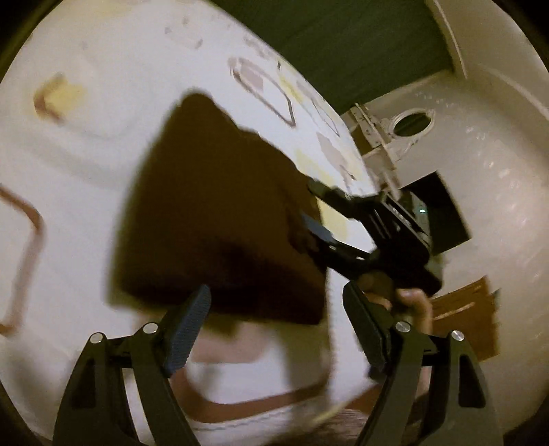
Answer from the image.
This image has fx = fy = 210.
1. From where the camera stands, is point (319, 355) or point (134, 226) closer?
In this photo, of point (319, 355) and point (134, 226), the one closer to the camera is point (134, 226).
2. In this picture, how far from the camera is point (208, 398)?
The depth of point (208, 398) is 11.9 centimetres.
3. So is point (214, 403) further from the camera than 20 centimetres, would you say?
nope
